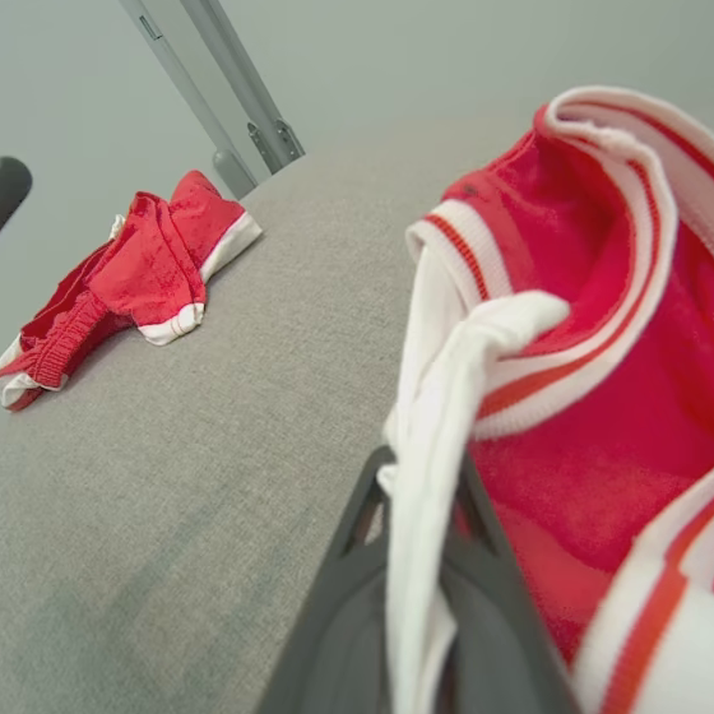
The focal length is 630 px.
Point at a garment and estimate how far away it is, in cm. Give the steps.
Pixel: (135, 287)
Edges: (55, 389), (221, 197)
Size in the image = sqrt((221 - 55)**2 + (389 - 197)**2) = 254 px
Actual size ~ 17.0 cm
Distance = focal length * actual size / size in the image = 630 * 17.0 / 254 = 42.2 cm
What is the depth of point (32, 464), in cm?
35.8
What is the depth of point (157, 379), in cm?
36.1
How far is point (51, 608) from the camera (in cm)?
27.7
